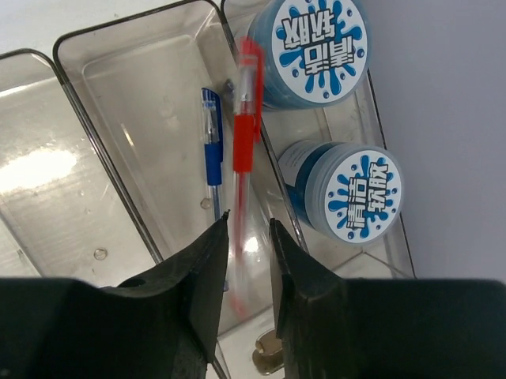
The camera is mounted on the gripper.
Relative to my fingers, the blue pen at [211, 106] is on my left.
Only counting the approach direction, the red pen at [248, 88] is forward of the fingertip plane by 2.6 inches.
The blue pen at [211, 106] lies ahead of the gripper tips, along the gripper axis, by 3.8 inches.
